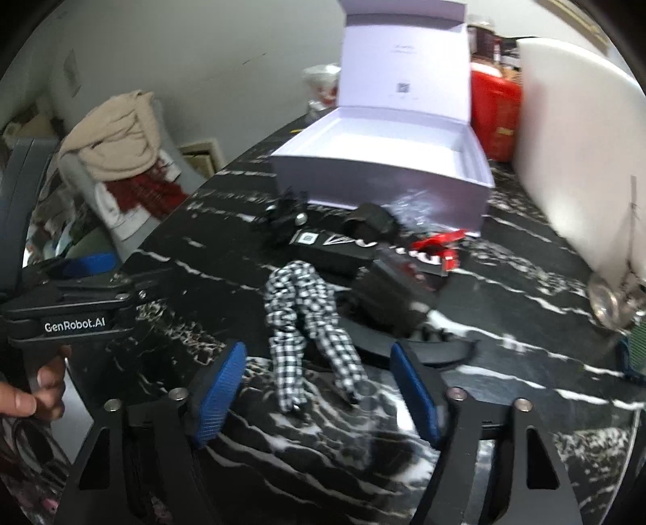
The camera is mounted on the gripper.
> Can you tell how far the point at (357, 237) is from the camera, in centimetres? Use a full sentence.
The depth of the point at (357, 237) is 21.5 cm.
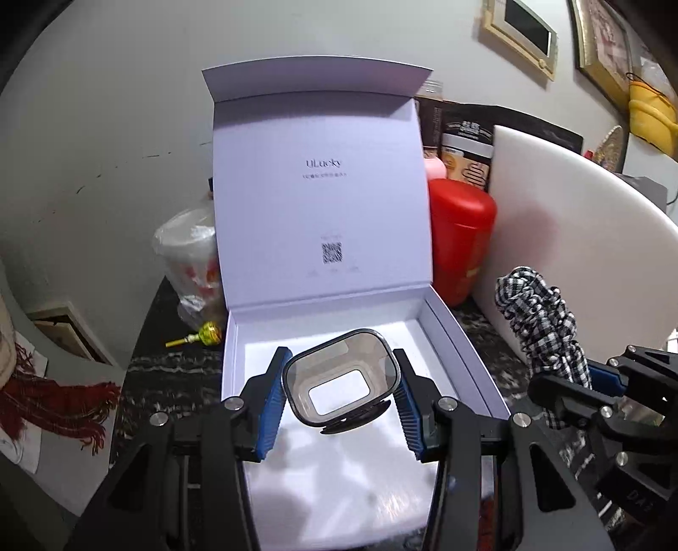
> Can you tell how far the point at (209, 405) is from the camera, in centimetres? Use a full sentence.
The depth of the point at (209, 405) is 22.2 cm.
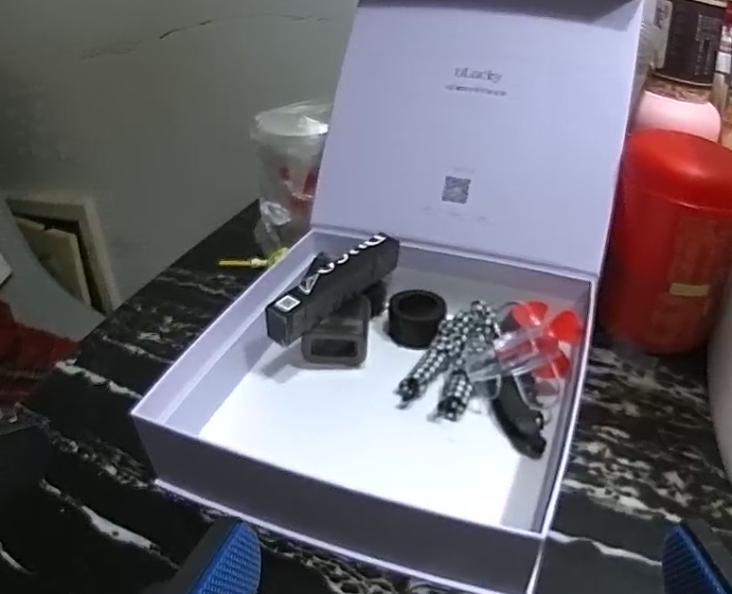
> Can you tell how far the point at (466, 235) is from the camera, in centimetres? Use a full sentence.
The depth of the point at (466, 235) is 41.5 cm.
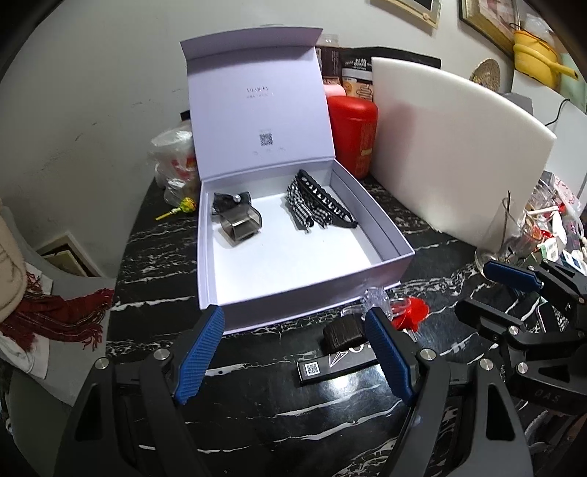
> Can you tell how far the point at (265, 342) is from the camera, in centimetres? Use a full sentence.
The depth of the point at (265, 342) is 21.6 cm.
